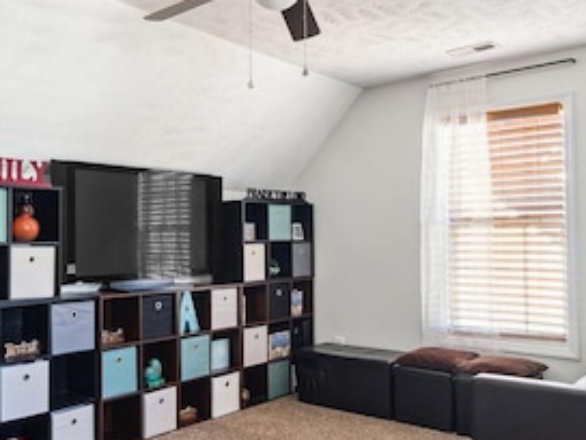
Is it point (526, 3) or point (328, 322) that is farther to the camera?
point (328, 322)

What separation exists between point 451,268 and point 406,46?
1.72m

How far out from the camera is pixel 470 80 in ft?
15.9

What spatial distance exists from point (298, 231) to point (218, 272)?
36.1 inches

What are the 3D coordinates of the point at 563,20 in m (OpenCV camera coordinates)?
(1.56, -1.16, 3.92)

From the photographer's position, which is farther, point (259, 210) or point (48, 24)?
point (259, 210)

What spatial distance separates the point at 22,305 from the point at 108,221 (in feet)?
3.03

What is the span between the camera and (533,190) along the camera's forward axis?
4.64 m

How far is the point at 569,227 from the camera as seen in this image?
177 inches

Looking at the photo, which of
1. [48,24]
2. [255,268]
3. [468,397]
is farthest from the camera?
[255,268]

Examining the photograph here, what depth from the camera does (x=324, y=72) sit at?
483 centimetres

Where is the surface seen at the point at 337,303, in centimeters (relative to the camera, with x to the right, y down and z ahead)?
(36, 74, 552)

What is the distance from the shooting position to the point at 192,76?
13.2 ft

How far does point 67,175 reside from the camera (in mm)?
3846

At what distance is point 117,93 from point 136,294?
130 cm

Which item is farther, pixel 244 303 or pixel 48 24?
pixel 244 303

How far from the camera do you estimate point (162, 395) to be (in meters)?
4.06

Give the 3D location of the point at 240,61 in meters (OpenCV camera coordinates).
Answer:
(-0.38, -1.06, 4.17)

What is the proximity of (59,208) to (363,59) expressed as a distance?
7.70ft

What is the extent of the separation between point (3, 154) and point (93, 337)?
1250 mm

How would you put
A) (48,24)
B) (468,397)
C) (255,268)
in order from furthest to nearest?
(255,268) > (468,397) > (48,24)

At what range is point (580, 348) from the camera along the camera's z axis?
4463 millimetres

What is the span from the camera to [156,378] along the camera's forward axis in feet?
13.5
